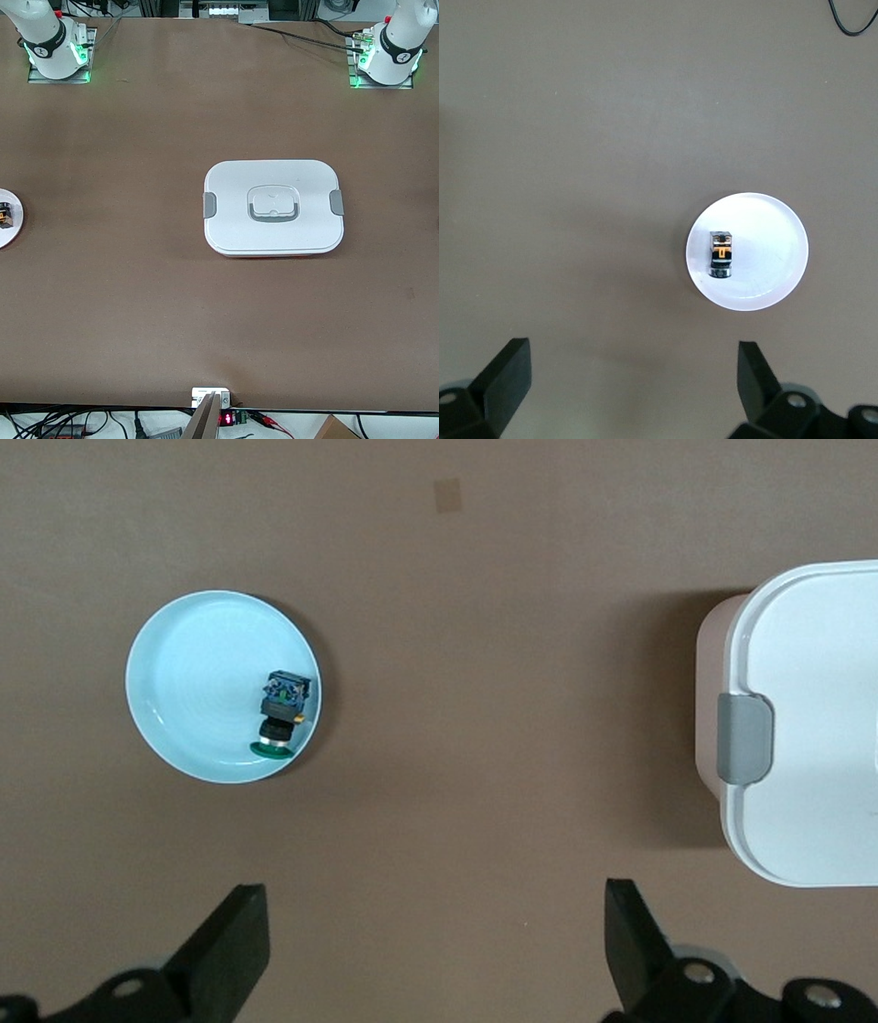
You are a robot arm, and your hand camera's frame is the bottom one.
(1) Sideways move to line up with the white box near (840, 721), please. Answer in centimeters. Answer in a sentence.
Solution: The lateral offset of the white box near (840, 721) from the gripper fingertips is 26.4 centimeters to the right.
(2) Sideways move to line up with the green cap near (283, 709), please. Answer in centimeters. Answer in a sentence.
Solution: The lateral offset of the green cap near (283, 709) from the gripper fingertips is 16.7 centimeters to the left.
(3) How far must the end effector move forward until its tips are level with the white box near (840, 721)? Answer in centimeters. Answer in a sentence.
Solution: The remaining forward travel before the fingers are even with the white box near (840, 721) is 23.3 centimeters.
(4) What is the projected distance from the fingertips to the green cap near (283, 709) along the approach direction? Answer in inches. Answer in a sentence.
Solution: Looking down the gripper's axis, the fingertips are behind the green cap near (283, 709) by 14.2 inches.
